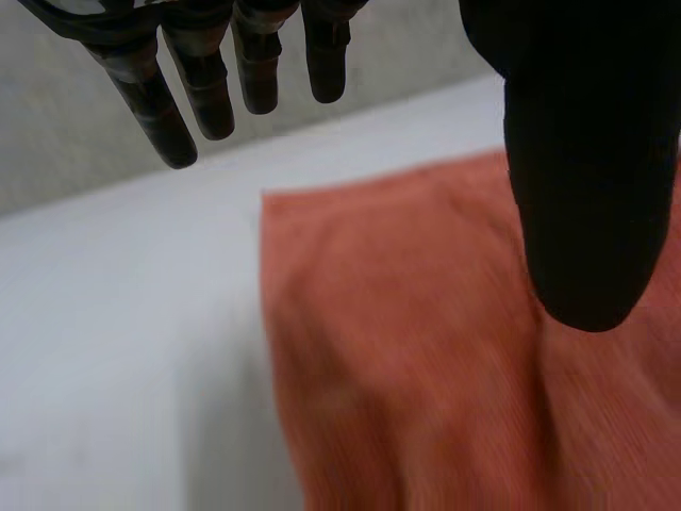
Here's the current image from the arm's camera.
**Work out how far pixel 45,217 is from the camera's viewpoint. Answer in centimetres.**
Approximately 62 centimetres.

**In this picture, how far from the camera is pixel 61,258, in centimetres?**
About 47 centimetres.

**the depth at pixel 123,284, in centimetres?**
Looks like 40 centimetres.

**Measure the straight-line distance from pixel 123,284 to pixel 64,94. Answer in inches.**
Around 17 inches, point to point.

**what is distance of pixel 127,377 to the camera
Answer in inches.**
12 inches.

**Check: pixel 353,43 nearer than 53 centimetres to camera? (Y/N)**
N

